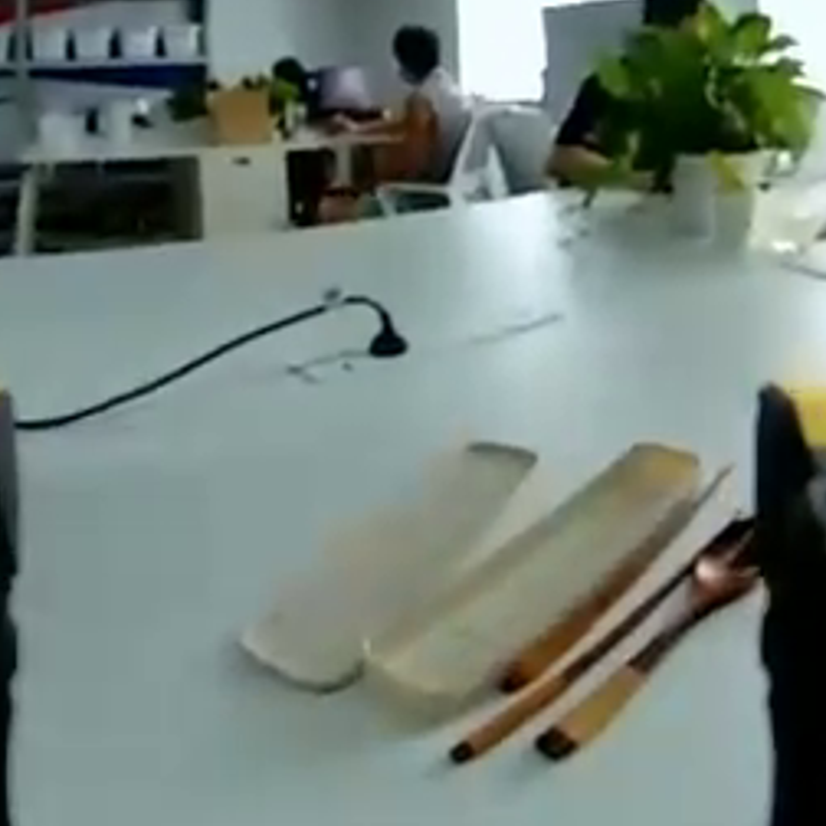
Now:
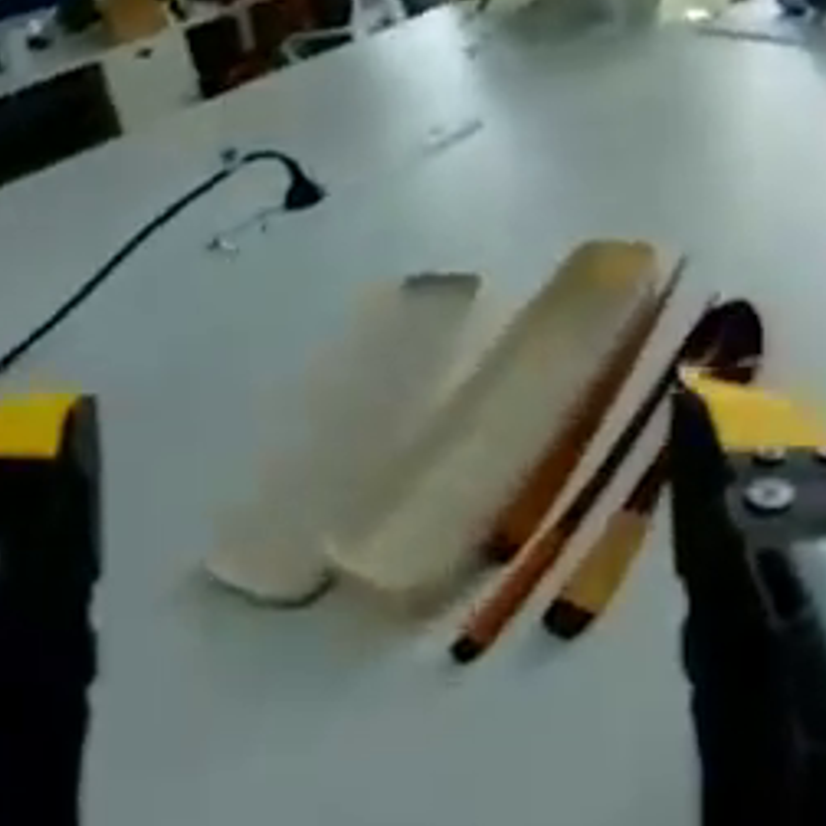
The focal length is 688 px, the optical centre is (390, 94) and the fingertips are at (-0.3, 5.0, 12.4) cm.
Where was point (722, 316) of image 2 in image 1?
[746, 526]
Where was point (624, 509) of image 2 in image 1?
[627, 666]
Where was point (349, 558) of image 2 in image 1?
[381, 658]
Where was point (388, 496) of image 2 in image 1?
[423, 618]
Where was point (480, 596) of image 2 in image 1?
[485, 714]
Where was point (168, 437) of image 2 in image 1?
[223, 528]
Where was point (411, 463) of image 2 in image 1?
[448, 597]
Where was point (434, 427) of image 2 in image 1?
[473, 572]
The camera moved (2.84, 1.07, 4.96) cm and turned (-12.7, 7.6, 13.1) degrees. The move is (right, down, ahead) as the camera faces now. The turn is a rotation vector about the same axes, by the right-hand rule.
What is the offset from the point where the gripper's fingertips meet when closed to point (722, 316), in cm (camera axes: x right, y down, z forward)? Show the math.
Same point in image 1: (746, 526)
Lens distortion: too large to triangulate
Estimated depth: about 29.3 cm
Right of the camera: about 16.1 cm
Down from the camera: about 10.7 cm
Offset = (right, down, depth) - fingertips = (16.1, 10.7, 29.3) - (-0.3, 5.0, 12.4) = (16.4, 5.7, 16.9) cm
Between the fingers? no
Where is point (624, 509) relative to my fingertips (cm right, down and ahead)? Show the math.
Same point in image 1: (627, 666)
Lens distortion: too large to triangulate
Estimated depth: about 21.1 cm
Right of the camera: about 8.7 cm
Down from the camera: about 15.4 cm
Offset = (right, down, depth) - fingertips = (8.7, 15.4, 21.1) - (-0.3, 5.0, 12.4) = (9.0, 10.4, 8.7) cm
Between the fingers? no
